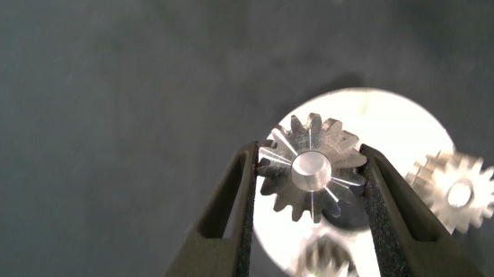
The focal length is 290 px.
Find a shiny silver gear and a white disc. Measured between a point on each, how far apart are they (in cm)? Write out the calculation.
Shiny silver gear: at (311, 160), depth ≈ 10.8 cm
White disc: at (392, 125), depth ≈ 18.2 cm
Difference across the image ≈ 6.2 cm
Depth difference = 18.2 - 10.8 = 7.4 cm
Distance = √(difference across the image² + depth difference²) = √(6.2² + 7.4²) = 9.7 cm
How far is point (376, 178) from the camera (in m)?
0.10
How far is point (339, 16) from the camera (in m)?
0.18
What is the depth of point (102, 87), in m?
0.19
